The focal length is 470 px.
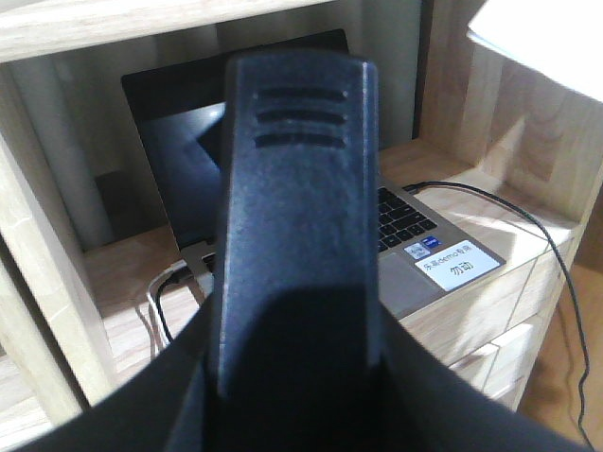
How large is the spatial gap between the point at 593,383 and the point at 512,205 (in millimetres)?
300

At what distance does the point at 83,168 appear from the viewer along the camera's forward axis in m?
0.61

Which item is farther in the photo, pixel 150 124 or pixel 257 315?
pixel 150 124

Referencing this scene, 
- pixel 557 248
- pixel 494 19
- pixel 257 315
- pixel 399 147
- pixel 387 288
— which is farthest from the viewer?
pixel 399 147

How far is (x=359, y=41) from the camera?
0.74 meters

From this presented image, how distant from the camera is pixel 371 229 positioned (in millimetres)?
85

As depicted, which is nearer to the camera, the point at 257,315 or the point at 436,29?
the point at 257,315

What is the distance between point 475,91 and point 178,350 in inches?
26.77

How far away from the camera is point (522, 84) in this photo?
0.60 m

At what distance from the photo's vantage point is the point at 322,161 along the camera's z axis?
0.08 m

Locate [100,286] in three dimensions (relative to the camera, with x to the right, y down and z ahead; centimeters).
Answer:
(-23.7, 7.2, 55.1)

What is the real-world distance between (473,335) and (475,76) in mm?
355

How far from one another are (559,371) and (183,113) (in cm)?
66.7

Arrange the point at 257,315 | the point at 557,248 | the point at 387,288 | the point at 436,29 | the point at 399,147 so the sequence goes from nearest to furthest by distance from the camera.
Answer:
the point at 257,315 → the point at 387,288 → the point at 557,248 → the point at 436,29 → the point at 399,147

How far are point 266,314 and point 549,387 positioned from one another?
32.49 inches

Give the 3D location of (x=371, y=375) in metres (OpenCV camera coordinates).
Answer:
(0.011, 0.025, 0.078)

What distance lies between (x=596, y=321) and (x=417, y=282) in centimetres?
32.4

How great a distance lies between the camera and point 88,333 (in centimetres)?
30.9

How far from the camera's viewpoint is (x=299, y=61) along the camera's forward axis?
8.6cm

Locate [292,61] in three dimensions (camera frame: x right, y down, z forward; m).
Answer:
(-0.002, -0.031, 0.085)

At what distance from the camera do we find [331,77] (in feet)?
0.28

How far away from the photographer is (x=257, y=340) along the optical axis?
7.9 centimetres

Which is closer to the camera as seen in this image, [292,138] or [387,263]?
[292,138]
